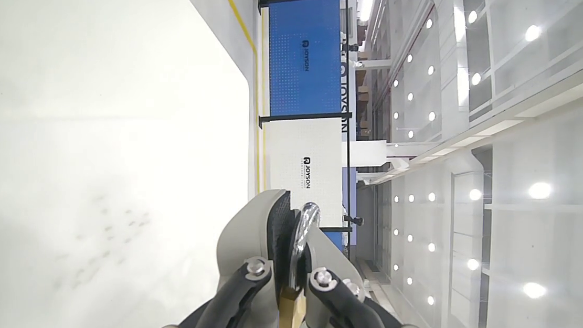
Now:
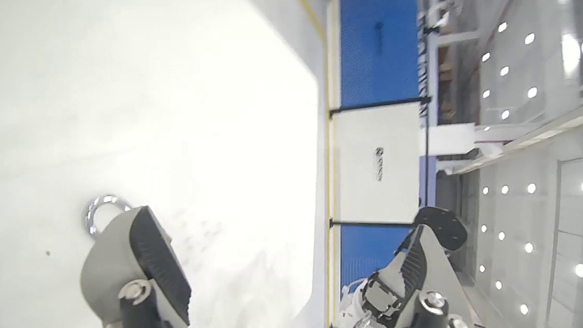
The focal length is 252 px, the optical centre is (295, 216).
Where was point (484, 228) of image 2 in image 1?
[396, 231]
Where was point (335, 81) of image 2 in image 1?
[265, 91]
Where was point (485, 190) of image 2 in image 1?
[396, 198]
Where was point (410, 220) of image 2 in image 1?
[336, 225]
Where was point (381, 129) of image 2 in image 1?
[308, 140]
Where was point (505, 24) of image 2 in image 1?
[410, 56]
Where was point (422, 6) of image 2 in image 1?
[345, 30]
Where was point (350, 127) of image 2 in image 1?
[279, 135]
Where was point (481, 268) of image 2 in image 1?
[395, 267]
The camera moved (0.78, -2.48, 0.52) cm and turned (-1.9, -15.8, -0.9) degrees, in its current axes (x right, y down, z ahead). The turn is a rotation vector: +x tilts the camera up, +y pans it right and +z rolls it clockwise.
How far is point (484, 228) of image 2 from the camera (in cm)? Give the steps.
Same point in image 1: (396, 231)
Lens distortion: small
Corrected for the turn = (396, 231) rotated by (1.9, 15.8, 0.9) degrees = (489, 227)
Disparity in x = 489 - 484 = 5 px, too small to triangulate
Estimated depth ≈ 677.4 cm
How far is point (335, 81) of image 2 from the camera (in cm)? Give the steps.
Same point in image 1: (265, 91)
Lens distortion: small
Corrected for the turn = (265, 91) rotated by (1.9, 15.8, 0.9) degrees = (337, 80)
Disparity in x = 337 - 335 = 2 px, too small to triangulate
Estimated depth ≈ 338.8 cm
